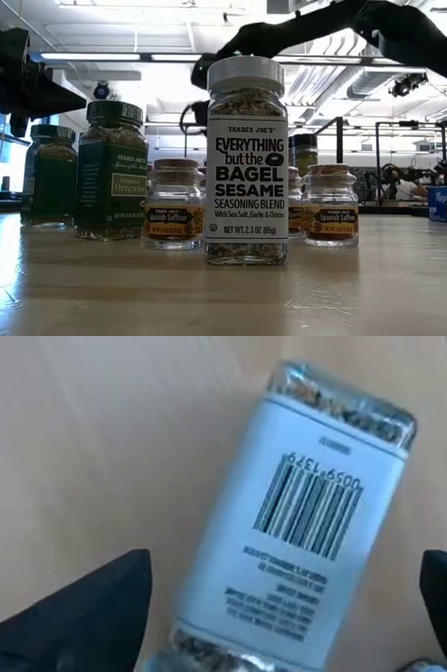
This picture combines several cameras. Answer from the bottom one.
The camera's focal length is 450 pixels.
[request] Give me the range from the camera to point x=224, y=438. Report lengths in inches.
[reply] 6.0 inches
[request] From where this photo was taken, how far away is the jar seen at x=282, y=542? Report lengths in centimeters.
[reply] 11.1 centimeters
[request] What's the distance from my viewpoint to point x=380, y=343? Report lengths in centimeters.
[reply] 15.3 centimeters
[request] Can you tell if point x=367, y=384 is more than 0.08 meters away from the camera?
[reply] yes
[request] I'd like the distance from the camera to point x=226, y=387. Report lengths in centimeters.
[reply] 15.2 centimeters
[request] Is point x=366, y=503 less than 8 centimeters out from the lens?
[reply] no
